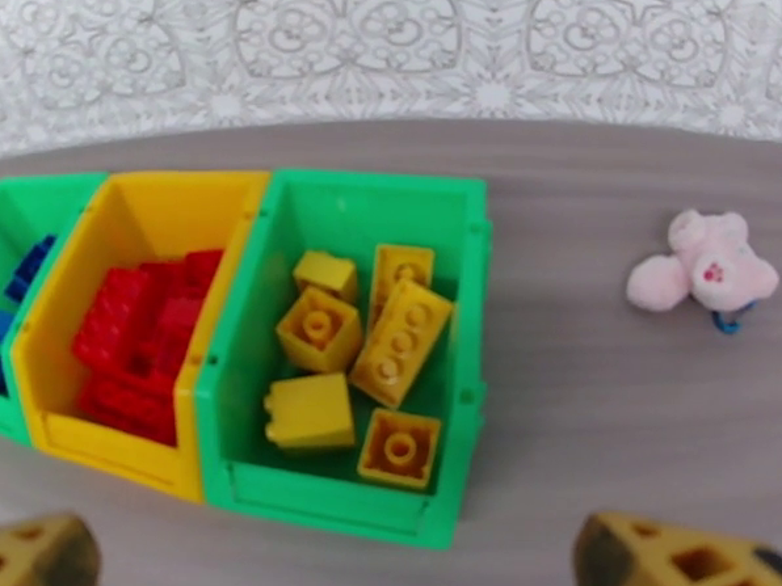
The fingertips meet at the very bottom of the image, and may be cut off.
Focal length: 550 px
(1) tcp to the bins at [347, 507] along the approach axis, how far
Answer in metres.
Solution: 0.103
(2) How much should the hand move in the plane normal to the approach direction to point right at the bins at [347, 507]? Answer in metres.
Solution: right 0.001 and down 0.111
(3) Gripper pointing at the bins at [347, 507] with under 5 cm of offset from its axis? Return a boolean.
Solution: False
